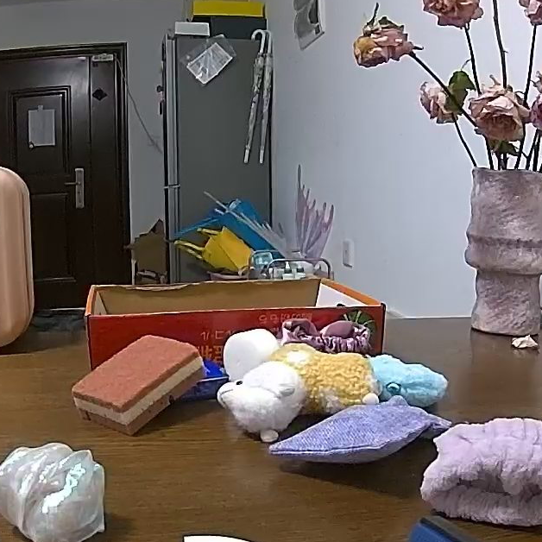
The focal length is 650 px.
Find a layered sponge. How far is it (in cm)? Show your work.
Location: (136, 384)
Edges: (91, 419), (188, 343)
Size in the image = √((188 - 91)² + (419 - 343)²) = 123 px
Actual size ≈ 10.9 cm
Distance from the camera = focal length × actual size / size in the image = 650 × 10.9 / 123 = 57.6 cm
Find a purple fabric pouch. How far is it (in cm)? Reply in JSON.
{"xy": [352, 438], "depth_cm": 41.9}
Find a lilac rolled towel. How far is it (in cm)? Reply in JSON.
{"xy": [503, 472], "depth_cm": 34.3}
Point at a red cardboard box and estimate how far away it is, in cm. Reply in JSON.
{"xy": [236, 315], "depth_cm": 68.2}
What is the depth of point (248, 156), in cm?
331.6
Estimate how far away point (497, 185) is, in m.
0.822
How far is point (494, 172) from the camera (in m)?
0.823
